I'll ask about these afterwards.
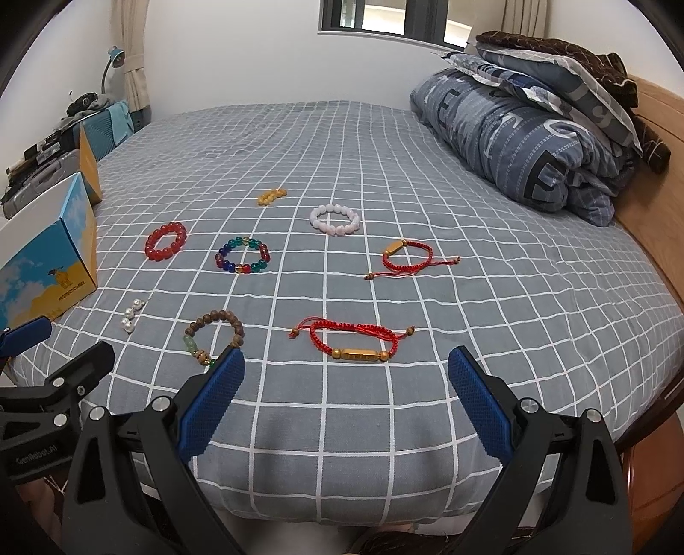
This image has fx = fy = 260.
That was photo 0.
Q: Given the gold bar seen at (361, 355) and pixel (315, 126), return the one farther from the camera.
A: Pixel (315, 126).
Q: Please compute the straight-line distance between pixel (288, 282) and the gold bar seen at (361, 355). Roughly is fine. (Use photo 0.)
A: 11 cm.
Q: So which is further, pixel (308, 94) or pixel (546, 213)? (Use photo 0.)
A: Pixel (308, 94).
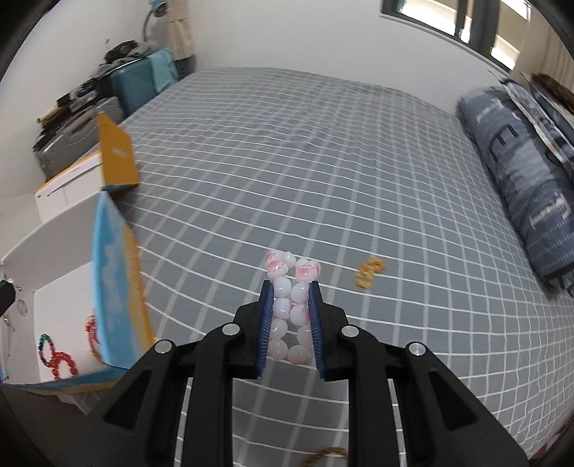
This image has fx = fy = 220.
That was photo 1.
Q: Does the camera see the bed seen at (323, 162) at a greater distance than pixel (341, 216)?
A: Yep.
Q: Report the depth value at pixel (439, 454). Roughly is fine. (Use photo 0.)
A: 15 cm.
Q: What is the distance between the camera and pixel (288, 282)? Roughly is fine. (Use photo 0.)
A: 27 cm.
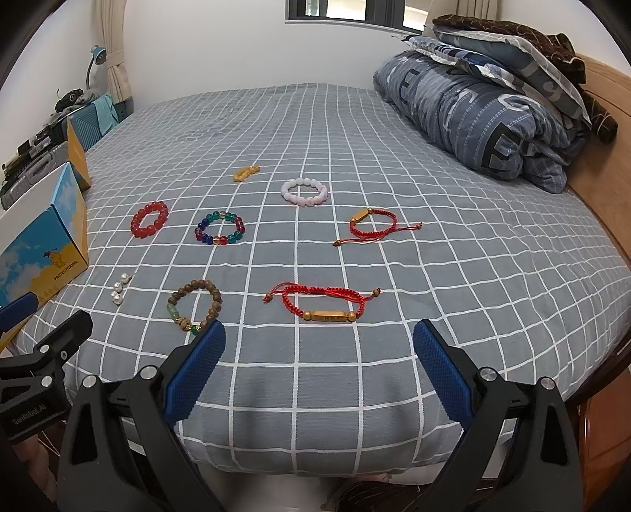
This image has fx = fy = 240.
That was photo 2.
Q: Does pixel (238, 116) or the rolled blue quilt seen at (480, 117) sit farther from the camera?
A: Pixel (238, 116).
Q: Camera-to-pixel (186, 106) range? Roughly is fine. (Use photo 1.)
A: 68 cm.
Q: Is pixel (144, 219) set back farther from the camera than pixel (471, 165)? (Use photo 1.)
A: Nope.
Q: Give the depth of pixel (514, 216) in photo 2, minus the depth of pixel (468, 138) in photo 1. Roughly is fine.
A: -31 cm.
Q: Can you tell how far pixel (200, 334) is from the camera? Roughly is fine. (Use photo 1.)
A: 24 cm.
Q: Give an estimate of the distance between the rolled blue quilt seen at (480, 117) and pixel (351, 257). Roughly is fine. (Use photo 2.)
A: 47 cm.
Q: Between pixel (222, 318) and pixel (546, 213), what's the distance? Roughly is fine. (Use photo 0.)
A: 66 cm.
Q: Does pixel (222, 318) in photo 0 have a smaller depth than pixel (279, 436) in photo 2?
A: Nope.
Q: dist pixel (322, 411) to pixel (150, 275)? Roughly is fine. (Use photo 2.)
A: 23 cm.
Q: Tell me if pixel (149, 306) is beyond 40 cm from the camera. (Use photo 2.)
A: Nope.
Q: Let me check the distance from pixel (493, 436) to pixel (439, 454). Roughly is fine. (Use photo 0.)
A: 11 cm.
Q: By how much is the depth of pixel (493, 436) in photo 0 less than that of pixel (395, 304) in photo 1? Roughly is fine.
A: 21 cm.
